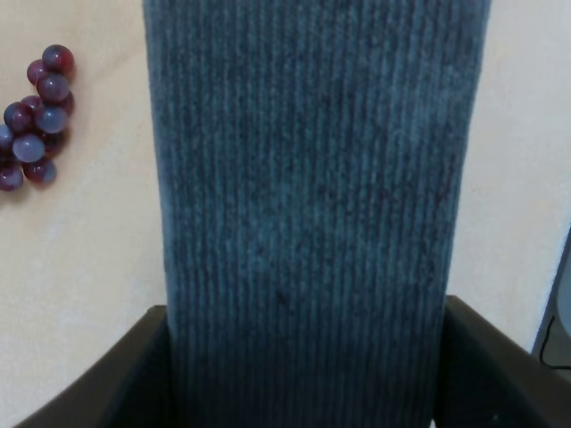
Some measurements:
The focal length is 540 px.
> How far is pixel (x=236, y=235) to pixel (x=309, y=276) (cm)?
1.6 cm
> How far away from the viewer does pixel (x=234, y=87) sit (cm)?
9.1 cm
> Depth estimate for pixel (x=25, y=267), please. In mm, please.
401 mm
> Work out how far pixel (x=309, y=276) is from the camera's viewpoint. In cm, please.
10.1 cm
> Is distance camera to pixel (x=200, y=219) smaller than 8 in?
yes
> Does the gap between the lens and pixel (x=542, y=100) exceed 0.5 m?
no
